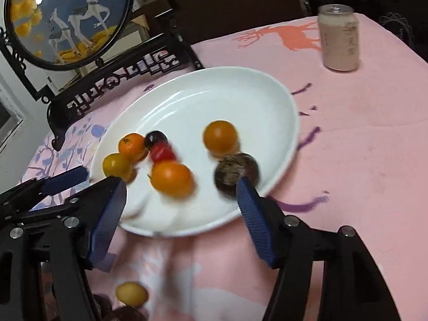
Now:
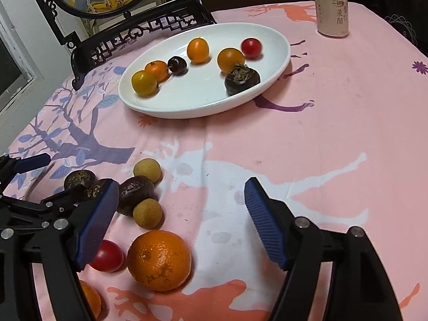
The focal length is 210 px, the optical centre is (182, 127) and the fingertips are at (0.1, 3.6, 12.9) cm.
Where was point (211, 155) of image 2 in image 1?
[200, 282]
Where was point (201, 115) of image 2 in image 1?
[187, 235]
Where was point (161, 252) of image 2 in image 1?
out of view
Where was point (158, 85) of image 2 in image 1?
[134, 169]
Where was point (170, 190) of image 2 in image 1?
[157, 313]
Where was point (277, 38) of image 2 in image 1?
[278, 93]
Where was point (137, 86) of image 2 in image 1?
[109, 172]
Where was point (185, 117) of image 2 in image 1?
[166, 235]
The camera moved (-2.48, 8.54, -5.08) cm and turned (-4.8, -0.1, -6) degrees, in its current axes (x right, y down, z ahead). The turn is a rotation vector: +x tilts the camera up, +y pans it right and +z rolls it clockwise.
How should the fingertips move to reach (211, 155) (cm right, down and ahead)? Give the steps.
Same point in image 1: (200, 282)
Lens distortion: too large to triangulate
Estimated depth ~ 19.7 cm
Right of the camera = (x - centre x) * depth / focal length = (211 - 182) * 19.7 / 210 = 2.7 cm
Down from the camera = (y - centre y) * depth / focal length = (155 - 127) * 19.7 / 210 = 2.6 cm
From the fingertips = (right, down, depth) - fingertips = (2.7, 2.6, 19.7) - (0.1, 3.6, 12.9) = (2.6, -1.0, 6.8) cm
Would closing now pinch that exact spot? no
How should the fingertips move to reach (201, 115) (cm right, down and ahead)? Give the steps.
Same point in image 1: (187, 235)
Lens distortion: too large to triangulate
Estimated depth ~ 21.2 cm
Right of the camera = (x - centre x) * depth / focal length = (201 - 182) * 21.2 / 210 = 1.9 cm
Down from the camera = (y - centre y) * depth / focal length = (115 - 127) * 21.2 / 210 = -1.2 cm
From the fingertips = (right, down, depth) - fingertips = (1.9, -1.2, 21.2) - (0.1, 3.6, 12.9) = (1.8, -4.8, 8.3) cm
Would closing now pinch that exact spot? no
